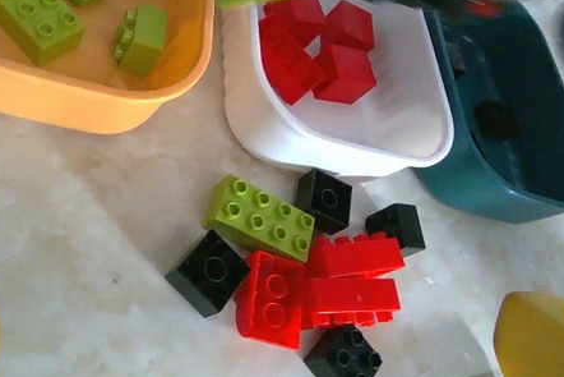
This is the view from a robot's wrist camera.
Operator: Which side edge of the image is the white tray seen at [398, 128] not close to, right or left?
A) right B) left
Robot: B) left
Operator: In a per-half count of items, which half's total, right or left, does the white tray seen at [398, 128] add to?
A) left B) right
Robot: B) right
